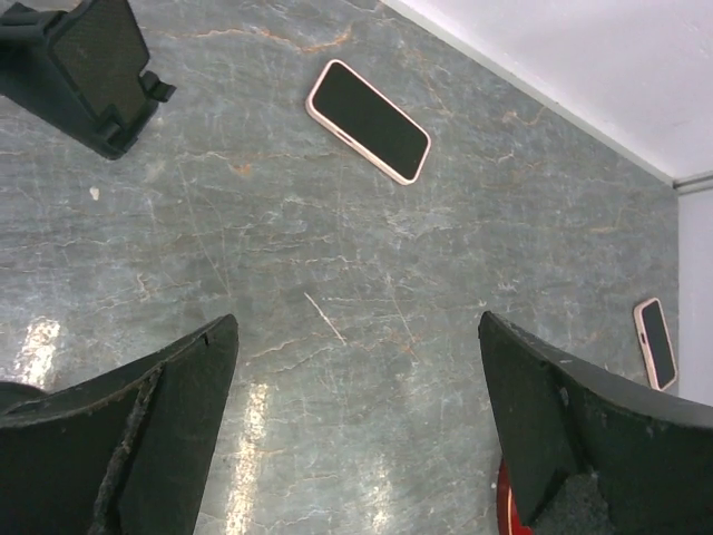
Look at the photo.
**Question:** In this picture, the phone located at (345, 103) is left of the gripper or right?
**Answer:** The phone located at (345, 103)? left.

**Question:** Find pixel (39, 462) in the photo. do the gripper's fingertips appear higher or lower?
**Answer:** In the photo, the gripper's fingertips appear higher than pixel (39, 462).

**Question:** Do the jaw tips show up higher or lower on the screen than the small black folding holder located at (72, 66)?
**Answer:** In the image, the jaw tips appear lower than the small black folding holder located at (72, 66).

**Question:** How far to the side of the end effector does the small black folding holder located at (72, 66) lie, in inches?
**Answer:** 7.0 in to the left to line up with the small black folding holder located at (72, 66).

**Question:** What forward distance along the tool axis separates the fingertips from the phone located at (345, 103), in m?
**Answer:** 0.356 m more.

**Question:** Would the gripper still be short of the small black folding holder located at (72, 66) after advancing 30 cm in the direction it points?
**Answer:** No.

